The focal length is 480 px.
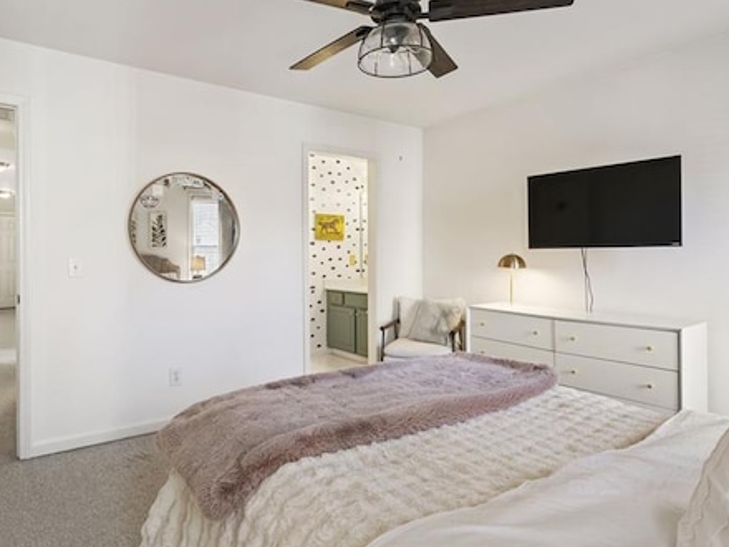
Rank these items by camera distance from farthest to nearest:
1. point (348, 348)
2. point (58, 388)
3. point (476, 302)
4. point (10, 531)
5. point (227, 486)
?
point (348, 348)
point (476, 302)
point (58, 388)
point (10, 531)
point (227, 486)

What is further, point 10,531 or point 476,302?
point 476,302

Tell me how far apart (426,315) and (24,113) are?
3.24 meters

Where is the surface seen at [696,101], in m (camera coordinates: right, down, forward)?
(1.99, -1.03, 2.96)

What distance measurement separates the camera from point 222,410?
65.9 inches

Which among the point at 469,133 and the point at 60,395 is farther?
the point at 469,133

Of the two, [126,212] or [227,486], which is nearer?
[227,486]

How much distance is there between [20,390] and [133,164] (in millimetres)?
1539

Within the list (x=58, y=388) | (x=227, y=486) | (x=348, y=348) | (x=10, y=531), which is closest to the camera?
(x=227, y=486)

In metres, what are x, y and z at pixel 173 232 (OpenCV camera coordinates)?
(-1.34, -0.29, 3.28)

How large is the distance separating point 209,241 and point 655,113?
122 inches

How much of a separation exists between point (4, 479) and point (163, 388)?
985 mm

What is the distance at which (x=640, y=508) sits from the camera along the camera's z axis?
93 cm

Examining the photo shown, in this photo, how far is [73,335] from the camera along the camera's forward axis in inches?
115

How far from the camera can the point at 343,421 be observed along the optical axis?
149 cm

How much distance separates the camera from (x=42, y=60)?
2.77 metres

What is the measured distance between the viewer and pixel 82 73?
9.53ft

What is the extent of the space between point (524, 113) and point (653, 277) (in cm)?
158

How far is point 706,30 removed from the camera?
9.19 ft

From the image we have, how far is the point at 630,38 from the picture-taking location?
2.87 metres

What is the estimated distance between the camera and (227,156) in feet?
11.5

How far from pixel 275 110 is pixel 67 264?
188 cm

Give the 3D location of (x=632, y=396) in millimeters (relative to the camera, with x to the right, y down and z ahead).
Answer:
(1530, 705, 2856)
